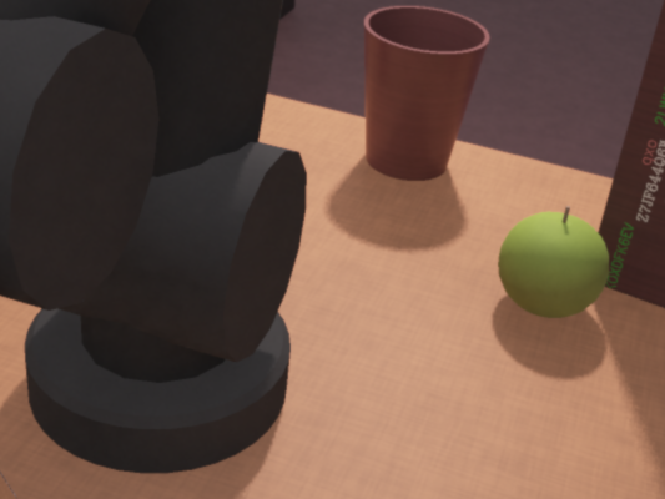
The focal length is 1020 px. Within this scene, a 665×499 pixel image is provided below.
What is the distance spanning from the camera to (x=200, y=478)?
1.524 feet

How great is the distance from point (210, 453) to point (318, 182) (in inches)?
11.19

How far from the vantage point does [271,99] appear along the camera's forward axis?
812 mm

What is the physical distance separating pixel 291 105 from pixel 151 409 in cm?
40.5

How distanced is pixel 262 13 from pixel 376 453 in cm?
21.4

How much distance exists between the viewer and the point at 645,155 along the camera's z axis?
1.900 ft

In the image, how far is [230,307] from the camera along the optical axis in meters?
0.42

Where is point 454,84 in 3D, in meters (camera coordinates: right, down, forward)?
(0.081, -0.110, 0.676)

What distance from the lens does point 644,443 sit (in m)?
0.51

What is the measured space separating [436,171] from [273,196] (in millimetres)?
306

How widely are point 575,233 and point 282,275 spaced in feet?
0.60

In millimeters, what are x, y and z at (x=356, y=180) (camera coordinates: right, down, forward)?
(17, -49, 714)

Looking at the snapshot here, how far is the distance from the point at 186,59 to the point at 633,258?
1.071ft

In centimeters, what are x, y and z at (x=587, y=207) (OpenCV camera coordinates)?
(17.9, -2.9, 71.4)

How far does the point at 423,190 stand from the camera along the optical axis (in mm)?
712

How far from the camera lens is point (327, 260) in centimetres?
62.6

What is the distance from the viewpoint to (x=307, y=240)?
643mm

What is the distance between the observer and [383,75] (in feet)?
2.23
